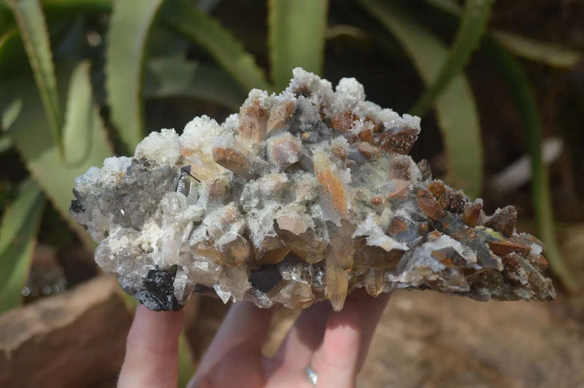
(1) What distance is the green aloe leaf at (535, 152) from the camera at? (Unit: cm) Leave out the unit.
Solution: 40.1
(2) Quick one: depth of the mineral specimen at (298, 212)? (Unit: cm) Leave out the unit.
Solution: 20.4
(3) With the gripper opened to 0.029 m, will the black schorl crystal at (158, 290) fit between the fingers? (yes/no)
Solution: yes
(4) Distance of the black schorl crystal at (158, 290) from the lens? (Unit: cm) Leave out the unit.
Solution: 21.3
